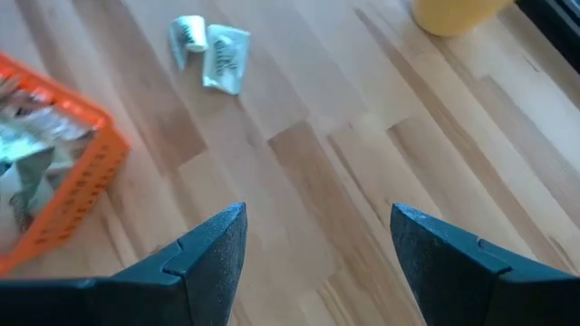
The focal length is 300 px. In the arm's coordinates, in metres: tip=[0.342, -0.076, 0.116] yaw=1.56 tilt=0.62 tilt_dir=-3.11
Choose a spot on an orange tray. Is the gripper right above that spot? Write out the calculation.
Orange tray: at (55, 225)
Going straight down, the gripper lands at: (313, 228)
Offset right in the picture: about -0.172 m
Offset up in the picture: about 0.000 m
Picture right, in the arm's axes = (cos(yaw), sin(yaw)) = (cos(1.56), sin(1.56)) = (0.011, 1.000)
Picture up, in the arm's axes = (-sin(yaw), cos(yaw)) = (-1.000, 0.011)
Move = offset right * picture right + offset up * picture up = -0.172 * (0.011, 1.000) + 0.000 * (-1.000, 0.011) = (-0.002, -0.172) m
New position = tip + move = (0.342, -0.076) + (-0.002, -0.172) = (0.340, -0.248) m
Distance to move = sqrt((-0.002)^2 + (-0.172)^2) = 0.172 m
Lined up (within 0.02 m)? 0.172 >= 0.02, so no
